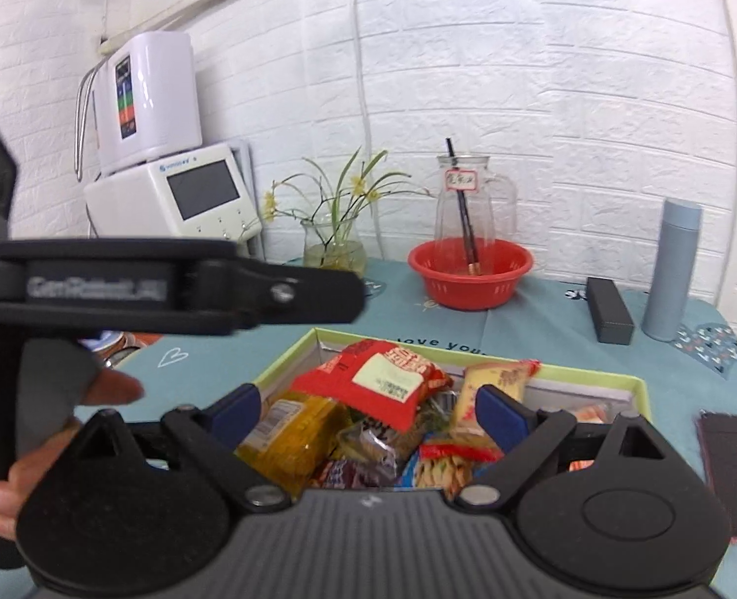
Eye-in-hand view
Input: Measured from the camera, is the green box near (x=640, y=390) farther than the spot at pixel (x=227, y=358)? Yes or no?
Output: no
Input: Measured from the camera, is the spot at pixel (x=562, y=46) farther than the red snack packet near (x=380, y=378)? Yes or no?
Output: yes
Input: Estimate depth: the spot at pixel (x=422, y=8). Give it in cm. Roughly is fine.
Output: 46 cm
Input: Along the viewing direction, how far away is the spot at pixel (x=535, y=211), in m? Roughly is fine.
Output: 0.55 m
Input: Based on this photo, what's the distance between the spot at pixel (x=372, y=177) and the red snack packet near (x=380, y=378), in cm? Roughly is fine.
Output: 51 cm
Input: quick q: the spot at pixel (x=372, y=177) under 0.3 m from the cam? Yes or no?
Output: no
